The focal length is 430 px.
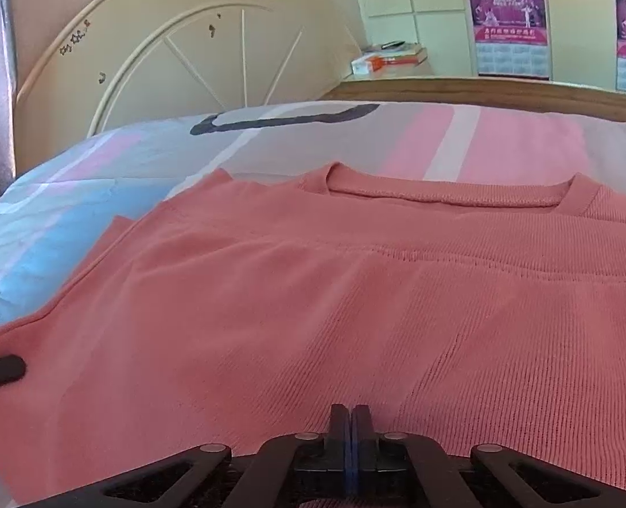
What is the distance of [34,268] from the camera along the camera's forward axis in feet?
1.216

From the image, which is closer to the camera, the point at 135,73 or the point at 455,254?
the point at 455,254

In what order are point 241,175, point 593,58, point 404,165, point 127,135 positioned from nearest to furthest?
1. point 404,165
2. point 241,175
3. point 127,135
4. point 593,58

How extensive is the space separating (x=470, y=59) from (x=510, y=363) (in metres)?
2.378

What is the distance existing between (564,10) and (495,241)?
2.228 m

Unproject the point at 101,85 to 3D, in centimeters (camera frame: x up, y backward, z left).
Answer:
(47.0, -99.9, 57.1)

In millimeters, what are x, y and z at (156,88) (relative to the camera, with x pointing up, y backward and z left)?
(501, -1157, 468)

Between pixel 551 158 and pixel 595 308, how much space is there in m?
0.164

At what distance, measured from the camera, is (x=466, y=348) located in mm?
162

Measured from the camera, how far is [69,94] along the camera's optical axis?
36.43 inches

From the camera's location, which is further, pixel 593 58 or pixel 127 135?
pixel 593 58

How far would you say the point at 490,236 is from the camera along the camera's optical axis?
0.223m

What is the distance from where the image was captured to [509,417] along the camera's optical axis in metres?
0.133

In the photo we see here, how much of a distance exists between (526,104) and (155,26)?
1.271 metres

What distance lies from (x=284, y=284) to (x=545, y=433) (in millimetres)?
121

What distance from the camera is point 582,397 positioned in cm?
13.3

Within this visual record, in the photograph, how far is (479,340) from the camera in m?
0.165

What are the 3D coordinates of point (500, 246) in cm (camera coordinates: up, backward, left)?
(0.6, -21.4, -9.9)

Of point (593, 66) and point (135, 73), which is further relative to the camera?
point (593, 66)

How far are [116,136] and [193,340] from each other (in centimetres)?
62.8

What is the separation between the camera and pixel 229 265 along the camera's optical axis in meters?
0.201

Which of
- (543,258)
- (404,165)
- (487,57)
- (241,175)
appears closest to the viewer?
(543,258)

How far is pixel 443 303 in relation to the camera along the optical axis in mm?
176
